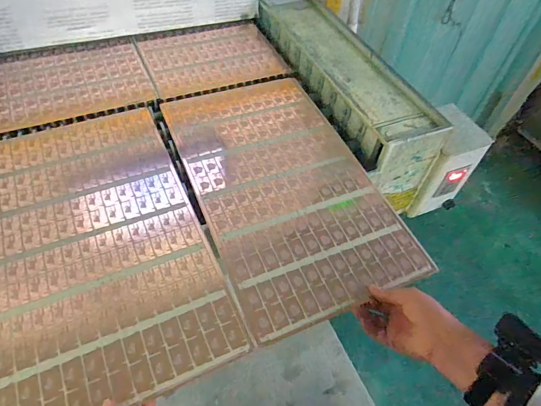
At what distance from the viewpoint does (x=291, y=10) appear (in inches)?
37.56

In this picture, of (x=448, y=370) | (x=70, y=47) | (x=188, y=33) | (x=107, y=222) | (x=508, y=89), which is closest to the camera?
(x=448, y=370)

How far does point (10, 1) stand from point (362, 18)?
36.93 inches

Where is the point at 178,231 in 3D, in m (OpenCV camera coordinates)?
(-0.142, 0.043, 0.585)

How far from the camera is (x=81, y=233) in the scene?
568 mm

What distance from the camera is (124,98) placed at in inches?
30.80

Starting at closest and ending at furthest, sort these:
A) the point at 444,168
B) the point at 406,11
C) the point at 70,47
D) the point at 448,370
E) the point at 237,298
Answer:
the point at 448,370, the point at 237,298, the point at 444,168, the point at 70,47, the point at 406,11

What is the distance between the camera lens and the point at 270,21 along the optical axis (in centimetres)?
96.9

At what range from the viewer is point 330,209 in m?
0.64

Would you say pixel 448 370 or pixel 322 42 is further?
pixel 322 42

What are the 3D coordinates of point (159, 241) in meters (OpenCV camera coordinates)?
(-0.167, 0.058, 0.571)

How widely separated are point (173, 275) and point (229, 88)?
0.47 m

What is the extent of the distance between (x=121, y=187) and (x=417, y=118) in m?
0.55

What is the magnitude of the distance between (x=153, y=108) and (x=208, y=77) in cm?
16.1

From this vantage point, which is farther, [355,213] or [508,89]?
[508,89]

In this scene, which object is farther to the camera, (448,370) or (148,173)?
(148,173)

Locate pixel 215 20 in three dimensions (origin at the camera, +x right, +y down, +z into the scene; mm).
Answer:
(-140, -467, 967)

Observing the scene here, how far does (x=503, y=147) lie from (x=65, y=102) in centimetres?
247.3

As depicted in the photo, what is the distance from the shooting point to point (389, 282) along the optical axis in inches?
22.32

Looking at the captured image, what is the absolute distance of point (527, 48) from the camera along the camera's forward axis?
68.70 inches

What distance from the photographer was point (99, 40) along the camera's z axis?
0.89 m

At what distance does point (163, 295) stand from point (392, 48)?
1181 millimetres

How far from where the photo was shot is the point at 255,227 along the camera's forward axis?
0.61m
